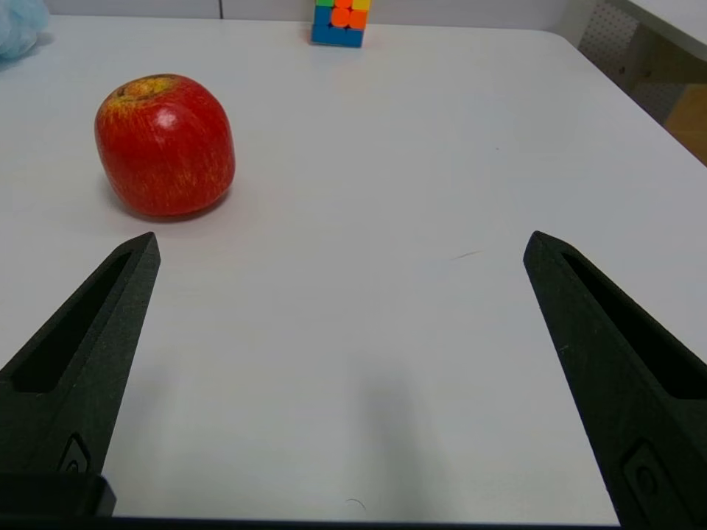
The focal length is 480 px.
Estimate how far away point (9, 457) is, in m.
0.06
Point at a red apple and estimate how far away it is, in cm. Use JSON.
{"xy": [165, 146], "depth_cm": 24.9}
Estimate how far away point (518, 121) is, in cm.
39.2
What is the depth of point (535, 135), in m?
0.37
